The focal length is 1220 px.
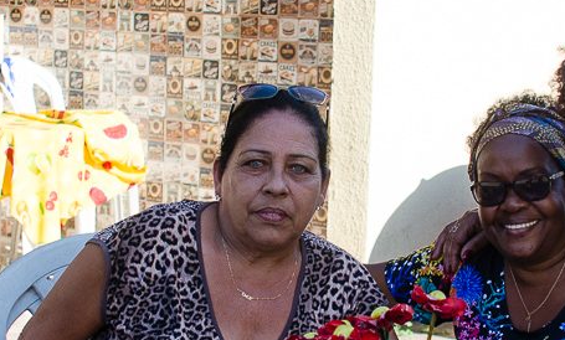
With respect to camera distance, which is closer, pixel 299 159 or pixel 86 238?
pixel 299 159

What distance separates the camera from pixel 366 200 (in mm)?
6642

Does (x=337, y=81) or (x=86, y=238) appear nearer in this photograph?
(x=86, y=238)

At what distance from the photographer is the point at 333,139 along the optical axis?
22.1ft

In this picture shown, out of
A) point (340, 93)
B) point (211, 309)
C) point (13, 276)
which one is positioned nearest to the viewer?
point (211, 309)

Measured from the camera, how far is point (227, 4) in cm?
730

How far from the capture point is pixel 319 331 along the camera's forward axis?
1.96m

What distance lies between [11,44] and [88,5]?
0.78 m

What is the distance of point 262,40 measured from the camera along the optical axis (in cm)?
715

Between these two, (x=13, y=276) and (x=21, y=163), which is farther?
(x=21, y=163)

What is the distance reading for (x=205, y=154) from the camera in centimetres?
750

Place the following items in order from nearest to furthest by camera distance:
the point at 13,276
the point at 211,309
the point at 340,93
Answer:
1. the point at 211,309
2. the point at 13,276
3. the point at 340,93

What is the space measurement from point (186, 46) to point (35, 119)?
1018 mm

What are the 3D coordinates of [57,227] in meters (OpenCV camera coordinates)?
(-1.28, 0.33, 6.96)

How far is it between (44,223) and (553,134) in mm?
4550

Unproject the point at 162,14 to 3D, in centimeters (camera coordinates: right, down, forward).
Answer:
(-75, -97, 767)

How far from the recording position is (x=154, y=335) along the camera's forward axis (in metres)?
2.69

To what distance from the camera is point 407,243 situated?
686 centimetres

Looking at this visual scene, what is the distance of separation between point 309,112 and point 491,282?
1.91ft

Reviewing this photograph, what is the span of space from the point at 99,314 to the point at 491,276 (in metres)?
0.92

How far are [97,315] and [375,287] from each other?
65 centimetres

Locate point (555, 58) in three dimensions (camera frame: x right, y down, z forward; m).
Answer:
(1.75, -0.71, 7.86)

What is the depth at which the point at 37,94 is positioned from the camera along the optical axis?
8362mm
